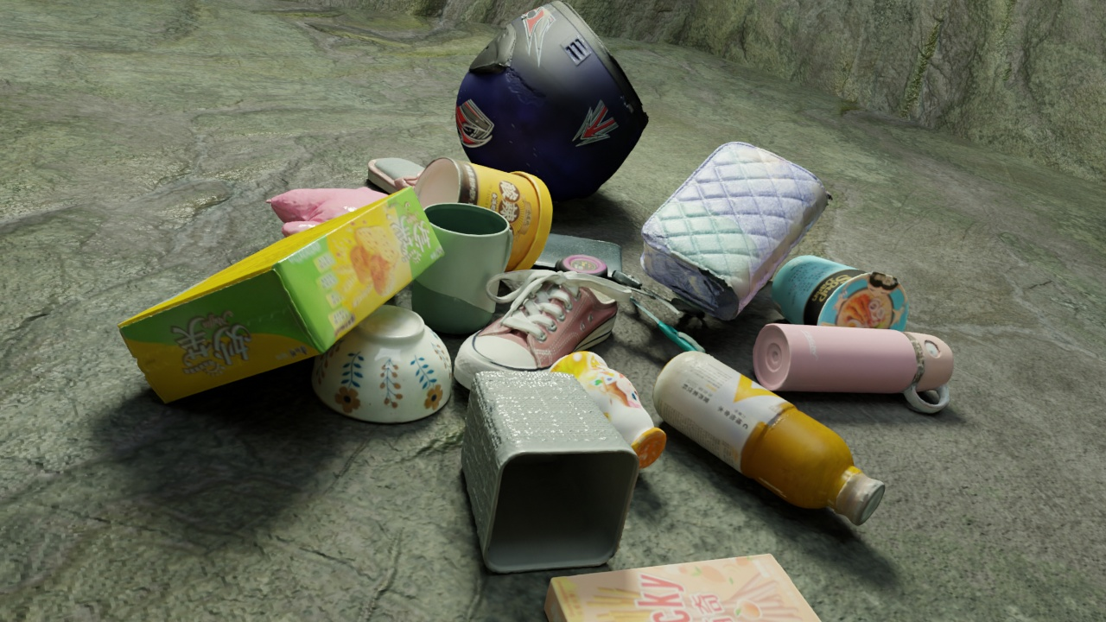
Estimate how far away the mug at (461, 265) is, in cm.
76.4
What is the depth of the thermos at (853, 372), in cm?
78.5
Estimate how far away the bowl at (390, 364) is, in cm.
64.0
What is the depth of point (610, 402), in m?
0.590
